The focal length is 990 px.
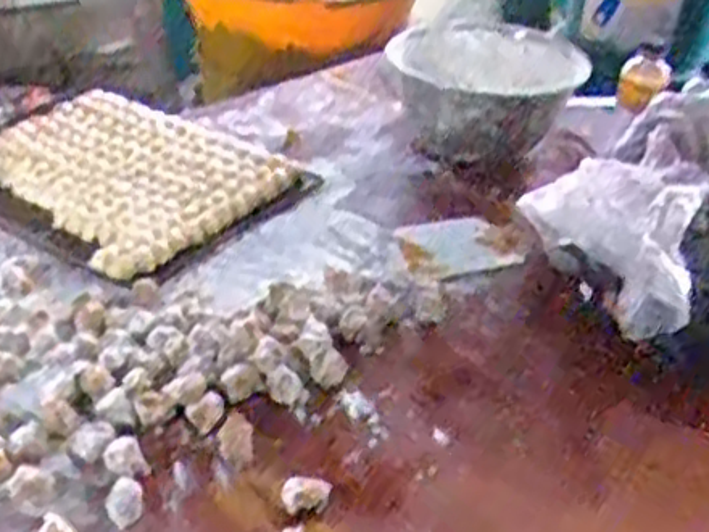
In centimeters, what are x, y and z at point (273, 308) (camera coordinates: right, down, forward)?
(-8.0, 4.2, 97.2)

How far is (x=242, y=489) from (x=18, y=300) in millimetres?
342

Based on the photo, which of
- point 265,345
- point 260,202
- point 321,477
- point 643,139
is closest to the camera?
point 321,477

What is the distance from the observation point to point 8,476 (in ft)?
2.61

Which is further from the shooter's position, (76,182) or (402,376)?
(76,182)

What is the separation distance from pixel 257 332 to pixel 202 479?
16.5 cm

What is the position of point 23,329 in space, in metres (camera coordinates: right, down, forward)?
(-0.320, 0.061, 0.943)

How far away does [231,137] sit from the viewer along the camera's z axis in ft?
4.36

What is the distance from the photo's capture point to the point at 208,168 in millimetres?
1237

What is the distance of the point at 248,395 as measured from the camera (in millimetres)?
887

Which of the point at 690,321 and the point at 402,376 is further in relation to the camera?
the point at 402,376

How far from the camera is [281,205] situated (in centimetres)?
119.2

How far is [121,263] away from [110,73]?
139.9cm

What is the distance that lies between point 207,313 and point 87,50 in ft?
4.94

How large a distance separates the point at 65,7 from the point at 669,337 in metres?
1.75

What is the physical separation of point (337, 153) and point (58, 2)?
1148mm

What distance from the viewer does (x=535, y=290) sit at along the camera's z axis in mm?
1063

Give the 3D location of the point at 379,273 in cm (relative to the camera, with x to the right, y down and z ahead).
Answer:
(2.7, 0.8, 108.7)

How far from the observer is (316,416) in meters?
0.88

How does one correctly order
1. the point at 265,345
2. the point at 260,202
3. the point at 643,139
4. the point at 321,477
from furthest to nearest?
the point at 260,202 → the point at 643,139 → the point at 265,345 → the point at 321,477

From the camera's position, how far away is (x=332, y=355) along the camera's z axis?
0.94 m

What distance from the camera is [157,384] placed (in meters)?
0.89

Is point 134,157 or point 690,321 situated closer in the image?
point 690,321
